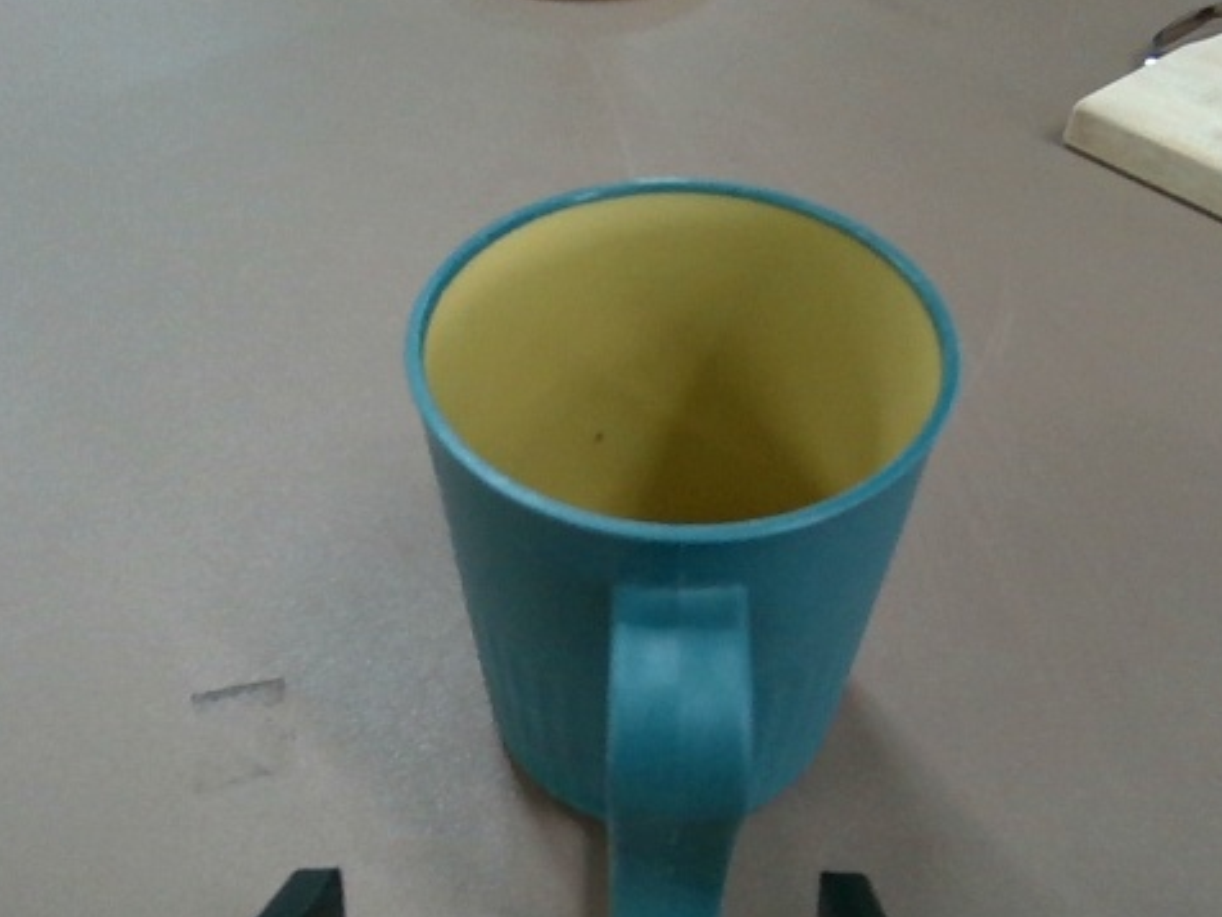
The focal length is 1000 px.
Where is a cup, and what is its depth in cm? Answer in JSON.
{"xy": [686, 610], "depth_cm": 12.7}
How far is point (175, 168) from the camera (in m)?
0.356
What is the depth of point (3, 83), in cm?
39.2
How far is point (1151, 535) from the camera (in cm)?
25.4
